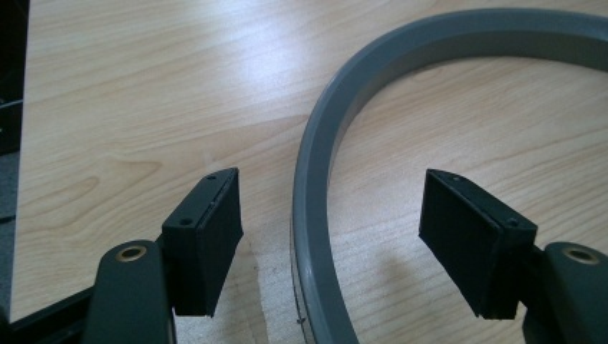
Prompt: What's the camera depth reading for the spot at (568, 255)?
A) 0.061 m
B) 0.031 m
C) 0.123 m
D) 0.246 m
Response: A

Prompt: Which object lies further away from the lens, the spot at (68, 242) or the spot at (385, 109)?
A) the spot at (68, 242)
B) the spot at (385, 109)
Response: B

Prompt: Order the spot at (286, 118) and the spot at (88, 267) by distance to the camera: which is closest?
A) the spot at (88, 267)
B) the spot at (286, 118)
Response: A

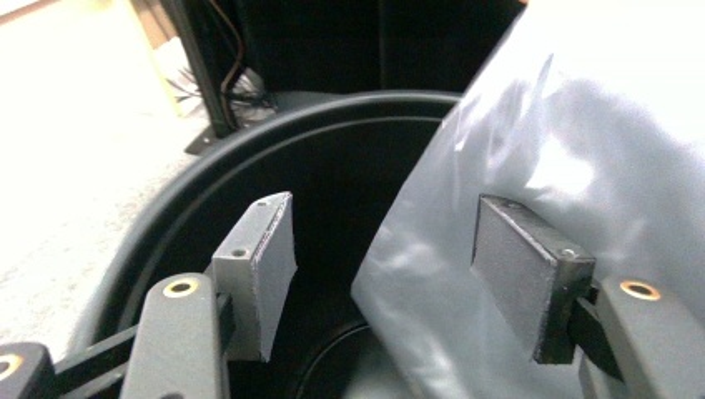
Prompt: What's the camera depth reading for the spot at (133, 125)?
A) 3.363 m
B) 1.058 m
C) 1.886 m
Response: C

Prompt: Which object lies further away from the lens, the spot at (356, 55) or the spot at (544, 250)?
A) the spot at (356, 55)
B) the spot at (544, 250)
Response: A

Prompt: Order the spot at (271, 170) and the spot at (627, 305) by distance to the camera: which is closest?
A) the spot at (271, 170)
B) the spot at (627, 305)
Response: B

